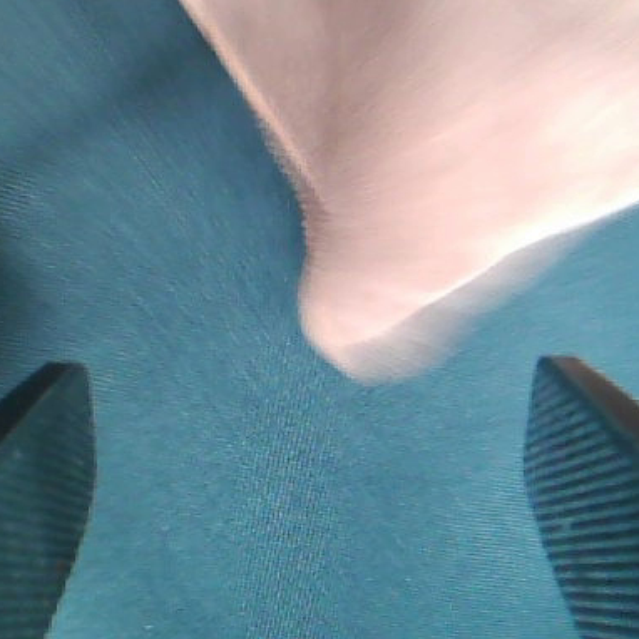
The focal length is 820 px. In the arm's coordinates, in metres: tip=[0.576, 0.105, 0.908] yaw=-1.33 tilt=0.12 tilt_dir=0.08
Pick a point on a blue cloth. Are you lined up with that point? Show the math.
Blue cloth: pixel (4, 84)
Going straight down, the gripper lands at: (290, 170)
Error right in the picture ~ -0.098 m
Error up in the picture ~ 0.028 m
Picture right, in the arm's axes = (cos(yaw), sin(yaw)) = (cos(-1.33), sin(-1.33)) = (0.238, -0.971)
Picture up, in the arm's axes = (-sin(yaw), cos(yaw)) = (0.971, 0.238)
Move = error right * picture right + error up * picture up = -0.098 * (0.238, -0.971) + 0.028 * (0.971, 0.238) = (0.004, 0.102) m
New position = tip + move = (0.576, 0.105) + (0.004, 0.102) = (0.580, 0.207) m
Length of the move = sqrt(0.004**2 + 0.102**2) = 0.102 m
Lined up (within 0.02 m)? 0.102 >= 0.02, so no
